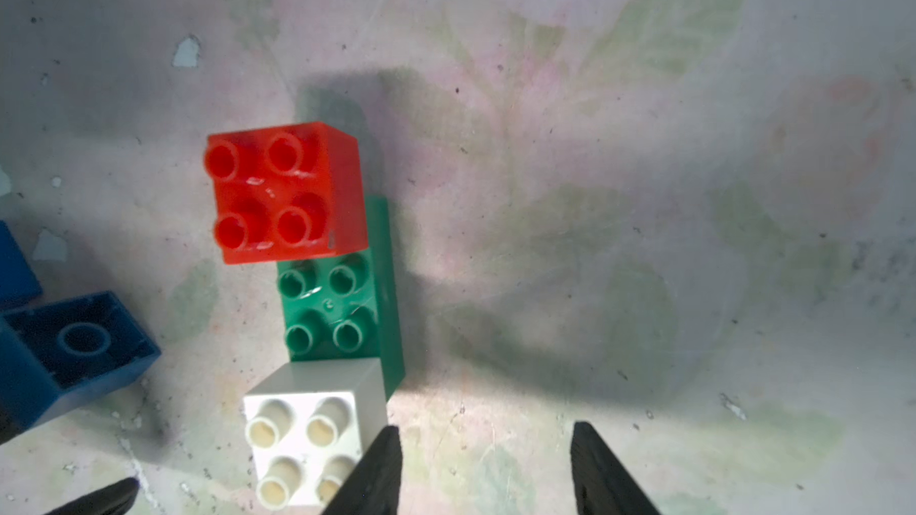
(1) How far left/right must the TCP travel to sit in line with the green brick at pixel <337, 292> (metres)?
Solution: 0.041 metres to the left
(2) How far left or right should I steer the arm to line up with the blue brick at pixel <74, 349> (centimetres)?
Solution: 14.0 centimetres to the left
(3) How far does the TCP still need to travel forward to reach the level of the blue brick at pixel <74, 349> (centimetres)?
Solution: 2.6 centimetres
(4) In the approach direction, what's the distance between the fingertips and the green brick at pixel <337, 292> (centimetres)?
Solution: 2.0 centimetres
